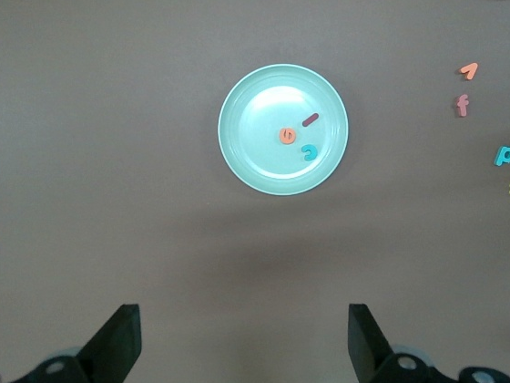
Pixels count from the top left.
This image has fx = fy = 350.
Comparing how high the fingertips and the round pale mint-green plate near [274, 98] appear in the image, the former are lower.
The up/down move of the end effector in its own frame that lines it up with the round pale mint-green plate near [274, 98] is 0.150 m up.
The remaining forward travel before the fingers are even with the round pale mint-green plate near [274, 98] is 0.396 m.
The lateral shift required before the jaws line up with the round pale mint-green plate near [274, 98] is 0.020 m right.
